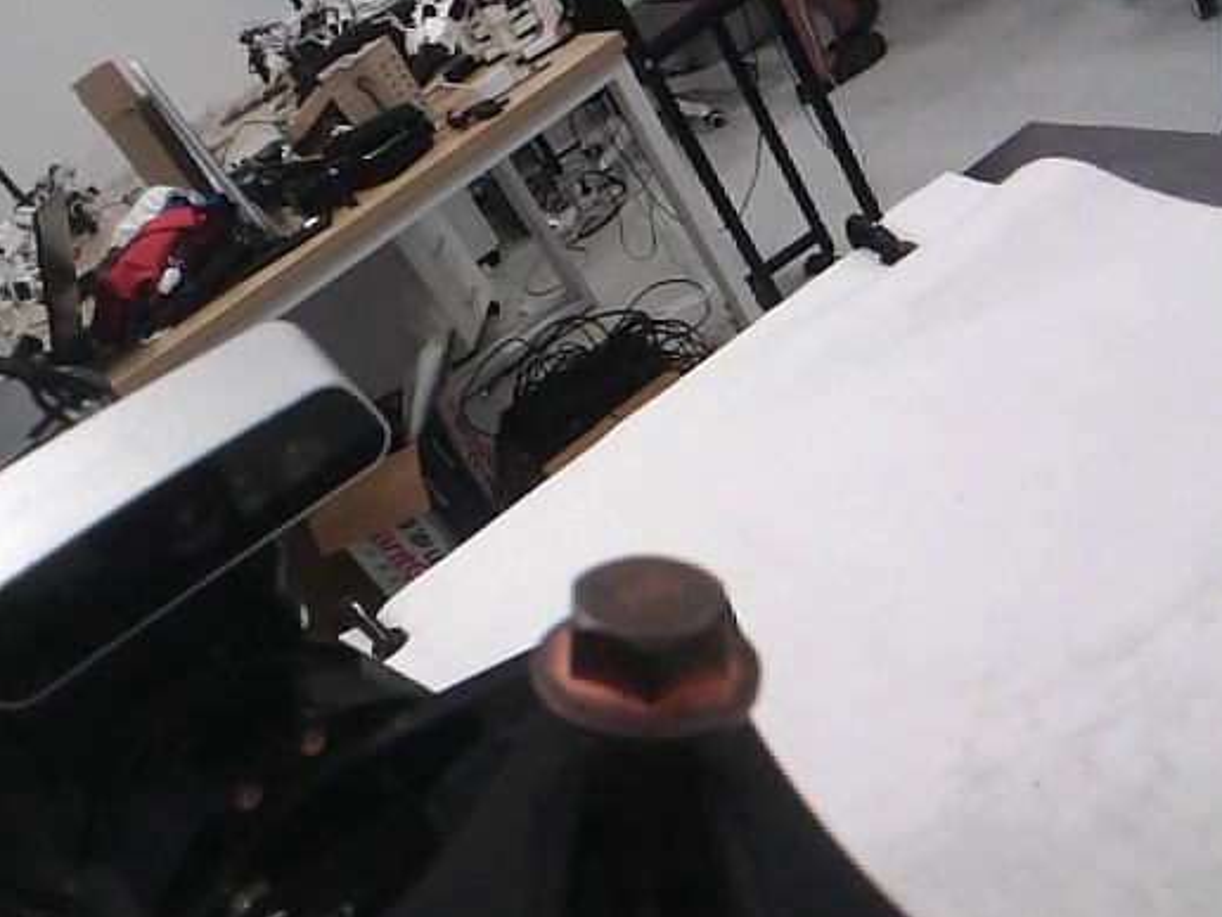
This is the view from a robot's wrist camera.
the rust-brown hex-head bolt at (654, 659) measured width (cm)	1.9
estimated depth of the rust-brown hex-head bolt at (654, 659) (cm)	9.8
